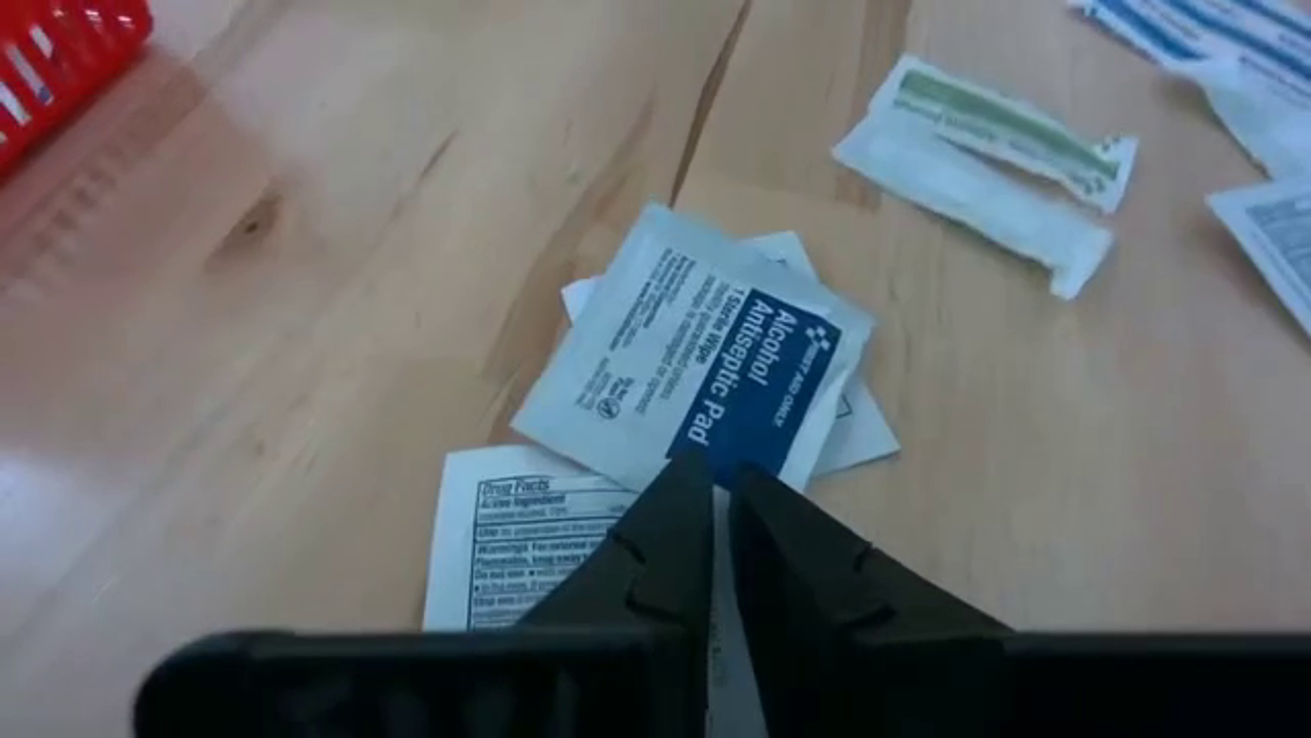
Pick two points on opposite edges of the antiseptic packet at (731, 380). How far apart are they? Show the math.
True span ~ 5.1 cm
Edges: (579, 307), (831, 428)
Span in pixels = sqrt((831 - 579)**2 + (428 - 307)**2) = 280 px
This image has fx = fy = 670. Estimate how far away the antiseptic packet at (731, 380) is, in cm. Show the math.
Depth = focal length * true span / span in pixels = 670 * 5.1 / 280 = 12.2 cm
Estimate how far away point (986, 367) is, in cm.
12.6
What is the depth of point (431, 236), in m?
0.14
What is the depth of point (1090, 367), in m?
0.13
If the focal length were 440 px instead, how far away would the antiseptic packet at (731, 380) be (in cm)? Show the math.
Depth = focal length * true span / span in pixels = 440 * 5.1 / 280 = 8.0 cm
